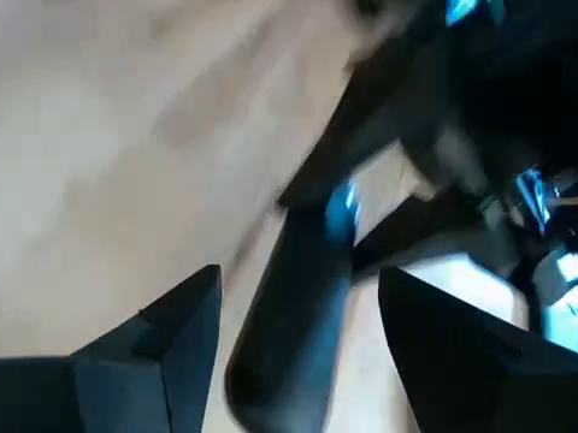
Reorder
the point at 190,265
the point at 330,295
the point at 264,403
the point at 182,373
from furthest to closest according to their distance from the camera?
the point at 190,265 > the point at 330,295 > the point at 264,403 > the point at 182,373

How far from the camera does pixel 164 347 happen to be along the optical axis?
0.064 meters

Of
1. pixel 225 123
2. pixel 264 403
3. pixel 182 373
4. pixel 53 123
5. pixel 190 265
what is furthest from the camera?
pixel 225 123

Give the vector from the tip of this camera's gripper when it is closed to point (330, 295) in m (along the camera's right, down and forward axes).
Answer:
(0.009, 0.008, 0.027)

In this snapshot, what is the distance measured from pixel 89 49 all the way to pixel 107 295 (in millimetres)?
127

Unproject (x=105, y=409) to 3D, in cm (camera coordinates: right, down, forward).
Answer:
(-2.2, 2.3, 4.6)

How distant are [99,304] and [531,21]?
207 mm

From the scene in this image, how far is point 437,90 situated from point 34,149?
17.1 centimetres

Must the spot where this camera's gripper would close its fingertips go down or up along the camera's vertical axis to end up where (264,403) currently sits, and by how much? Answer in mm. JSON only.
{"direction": "down", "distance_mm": 29}

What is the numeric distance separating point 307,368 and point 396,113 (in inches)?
3.86

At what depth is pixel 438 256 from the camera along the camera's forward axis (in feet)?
0.591

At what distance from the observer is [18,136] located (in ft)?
0.542

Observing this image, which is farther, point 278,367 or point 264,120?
point 264,120

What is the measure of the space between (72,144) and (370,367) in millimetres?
256

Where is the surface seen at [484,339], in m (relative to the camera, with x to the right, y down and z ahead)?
(0.033, 0.021, 0.066)

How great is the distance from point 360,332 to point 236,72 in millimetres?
216

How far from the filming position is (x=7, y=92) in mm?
166

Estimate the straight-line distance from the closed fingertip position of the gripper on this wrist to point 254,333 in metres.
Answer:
0.021

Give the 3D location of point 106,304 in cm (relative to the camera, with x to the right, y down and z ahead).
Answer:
(-8.4, 4.1, 17.5)

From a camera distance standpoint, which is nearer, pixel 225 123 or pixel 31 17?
pixel 31 17

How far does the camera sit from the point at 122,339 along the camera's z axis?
0.064 m

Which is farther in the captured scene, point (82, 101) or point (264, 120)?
point (264, 120)

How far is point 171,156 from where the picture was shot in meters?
0.220

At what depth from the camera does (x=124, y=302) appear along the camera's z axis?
0.596 feet

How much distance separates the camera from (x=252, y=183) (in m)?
0.260

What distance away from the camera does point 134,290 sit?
0.186 metres

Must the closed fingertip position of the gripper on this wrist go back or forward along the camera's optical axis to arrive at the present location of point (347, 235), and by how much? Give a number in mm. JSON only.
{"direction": "forward", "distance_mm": 57}
